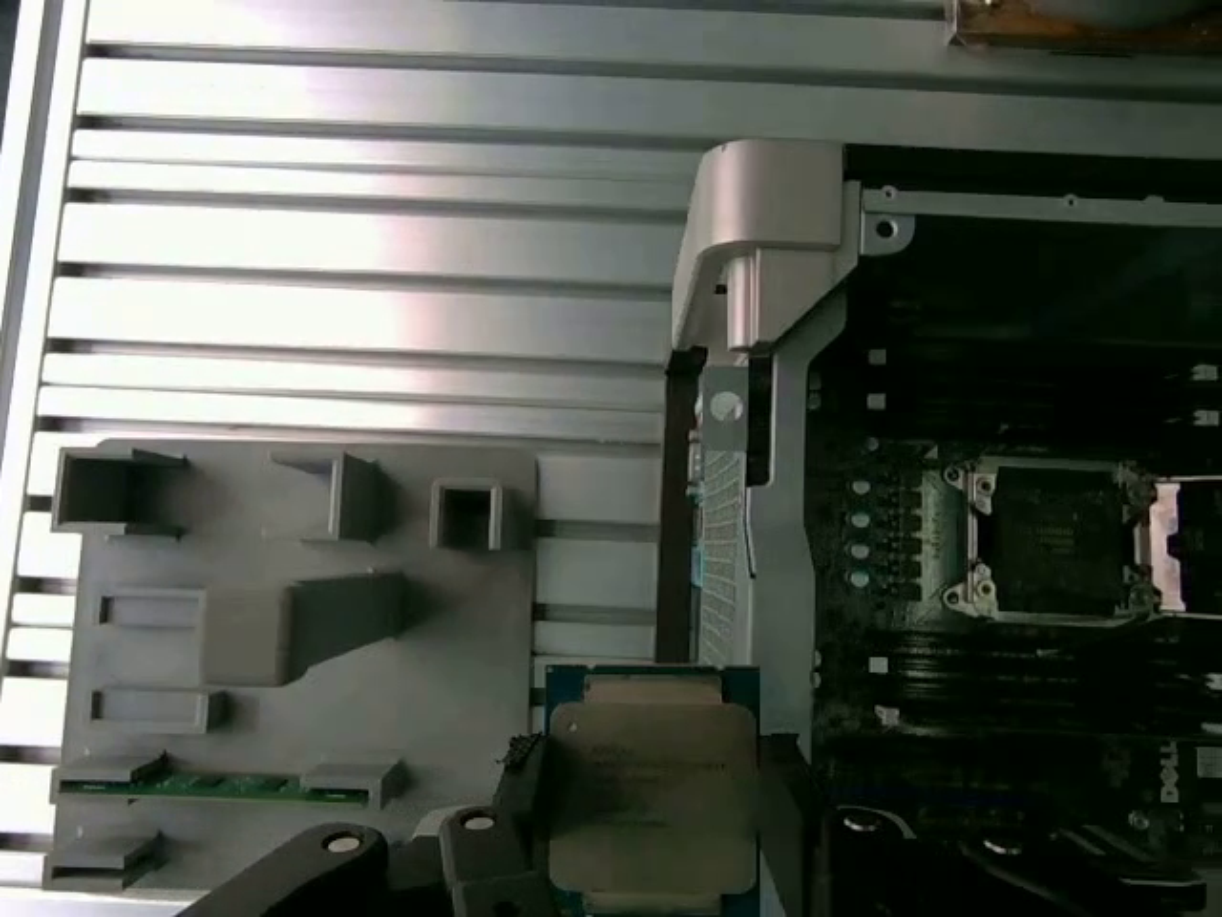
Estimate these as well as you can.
Query: If the image were spun half a turn in its own plane, would the narrow green strip lie to the left or right of the black socket?
Result: right
Query: If you nudge a selection box from the cpu to the black socket on this image using arrow keys, do you press right or left?
Result: right
Query: If this photo were printed on thin paper and viewed from the back against a light, which side would the narrow green strip be on, right or left?
Result: right
Query: Suppose one were moved onto the camera's line of sight to the other, both keeping their distances. Which of the cpu or the narrow green strip would do the blocking?
Result: the cpu
